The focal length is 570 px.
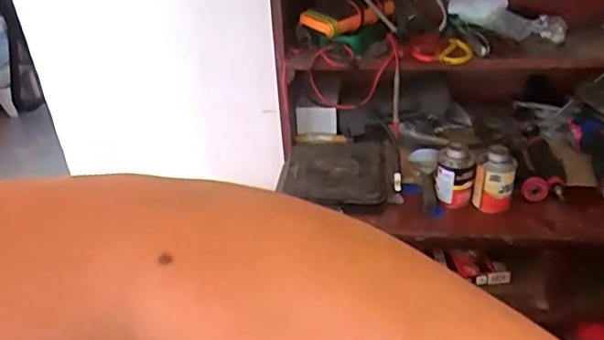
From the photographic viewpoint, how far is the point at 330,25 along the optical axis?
3.366ft

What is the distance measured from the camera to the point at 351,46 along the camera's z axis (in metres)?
1.036

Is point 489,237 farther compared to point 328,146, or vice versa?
point 328,146

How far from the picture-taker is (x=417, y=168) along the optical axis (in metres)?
1.083

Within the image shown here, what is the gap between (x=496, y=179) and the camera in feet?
3.146

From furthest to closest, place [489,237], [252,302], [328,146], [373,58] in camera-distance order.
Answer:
1. [328,146]
2. [373,58]
3. [489,237]
4. [252,302]

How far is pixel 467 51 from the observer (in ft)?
3.513

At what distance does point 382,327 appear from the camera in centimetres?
19.2

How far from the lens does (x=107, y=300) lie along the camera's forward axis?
0.556 feet

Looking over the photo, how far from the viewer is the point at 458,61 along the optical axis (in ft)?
3.285

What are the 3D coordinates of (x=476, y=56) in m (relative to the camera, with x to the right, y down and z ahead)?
(0.320, -0.209, 1.039)

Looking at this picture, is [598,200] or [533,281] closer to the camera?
[598,200]

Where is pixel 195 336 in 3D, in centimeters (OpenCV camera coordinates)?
(-3.4, 5.3, 17.8)

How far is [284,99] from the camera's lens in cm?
111.8

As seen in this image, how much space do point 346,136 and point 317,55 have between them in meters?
0.189

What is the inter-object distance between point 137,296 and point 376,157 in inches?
36.35

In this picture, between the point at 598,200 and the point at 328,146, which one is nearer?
the point at 598,200

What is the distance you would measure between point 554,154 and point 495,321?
965 mm

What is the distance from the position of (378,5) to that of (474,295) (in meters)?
0.961

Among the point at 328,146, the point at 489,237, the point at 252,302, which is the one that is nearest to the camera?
the point at 252,302

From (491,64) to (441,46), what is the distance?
0.382 feet

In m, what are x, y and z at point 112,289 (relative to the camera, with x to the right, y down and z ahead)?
(-0.057, 0.036, 0.170)

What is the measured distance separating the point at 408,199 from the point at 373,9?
37.0cm
